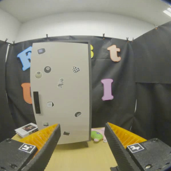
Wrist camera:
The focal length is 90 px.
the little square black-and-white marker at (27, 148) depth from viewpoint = 5.7 cm
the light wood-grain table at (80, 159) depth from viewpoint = 47.3 cm
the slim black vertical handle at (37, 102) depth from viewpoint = 50.4 cm
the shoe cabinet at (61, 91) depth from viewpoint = 54.5 cm
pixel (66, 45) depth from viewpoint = 53.5 cm
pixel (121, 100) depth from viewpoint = 121.4 cm
